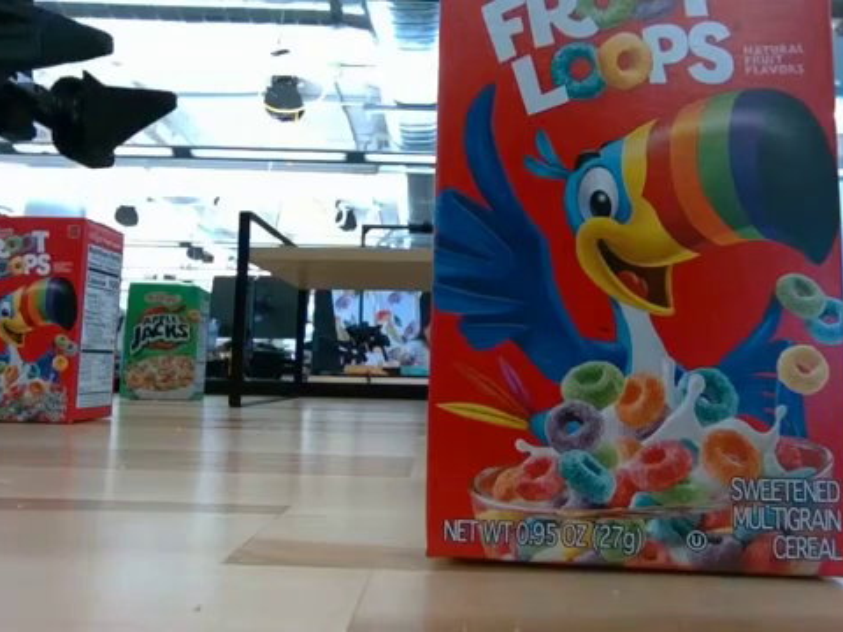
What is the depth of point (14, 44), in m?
0.32
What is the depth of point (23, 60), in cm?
31.6
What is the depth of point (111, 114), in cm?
41.3
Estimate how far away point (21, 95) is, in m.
0.39
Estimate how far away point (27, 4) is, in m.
0.39
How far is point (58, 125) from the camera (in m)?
0.41
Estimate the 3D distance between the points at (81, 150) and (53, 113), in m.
0.03
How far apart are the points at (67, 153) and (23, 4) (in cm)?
9.9
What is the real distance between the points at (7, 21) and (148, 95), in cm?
9.7
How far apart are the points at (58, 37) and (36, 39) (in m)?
0.01
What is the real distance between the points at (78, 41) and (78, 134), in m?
0.11
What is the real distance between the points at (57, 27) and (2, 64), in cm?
3.5
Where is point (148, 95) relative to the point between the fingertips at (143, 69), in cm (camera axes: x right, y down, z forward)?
-1.6, 0.2, 3.9
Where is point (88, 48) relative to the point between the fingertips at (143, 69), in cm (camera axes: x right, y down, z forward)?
-0.8, 0.7, -4.5
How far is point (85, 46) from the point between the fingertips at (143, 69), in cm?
4.7
